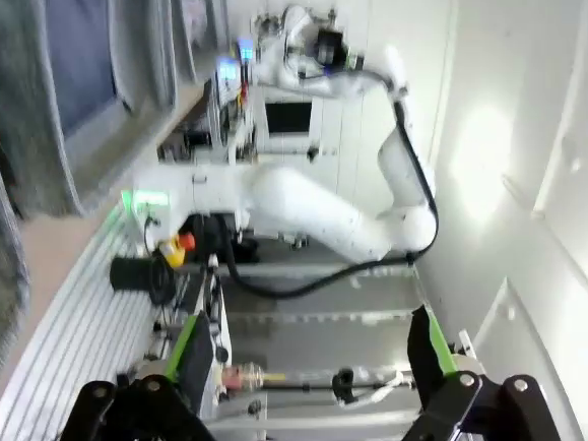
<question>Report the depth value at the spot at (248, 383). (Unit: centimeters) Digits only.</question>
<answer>115.1</answer>
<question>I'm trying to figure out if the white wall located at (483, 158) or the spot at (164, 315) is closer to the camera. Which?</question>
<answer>spot at (164, 315)</answer>
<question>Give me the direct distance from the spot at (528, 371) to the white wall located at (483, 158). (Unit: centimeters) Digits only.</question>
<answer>158.7</answer>
